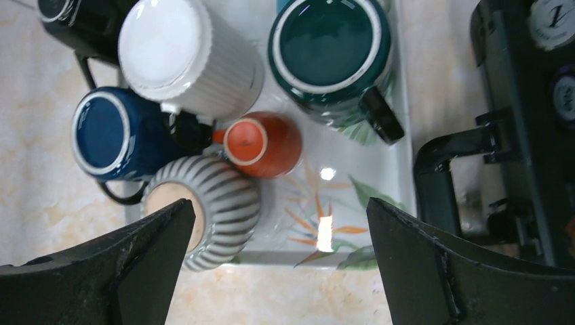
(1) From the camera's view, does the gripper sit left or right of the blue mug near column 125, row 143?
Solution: right
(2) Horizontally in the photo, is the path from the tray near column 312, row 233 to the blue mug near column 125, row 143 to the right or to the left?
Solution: left
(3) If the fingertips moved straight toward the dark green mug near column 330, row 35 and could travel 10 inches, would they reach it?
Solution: yes
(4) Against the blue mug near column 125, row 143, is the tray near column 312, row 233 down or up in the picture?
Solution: down
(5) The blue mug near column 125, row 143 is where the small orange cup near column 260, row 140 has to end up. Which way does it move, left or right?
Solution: left
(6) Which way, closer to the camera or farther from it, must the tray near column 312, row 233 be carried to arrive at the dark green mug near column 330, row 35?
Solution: closer
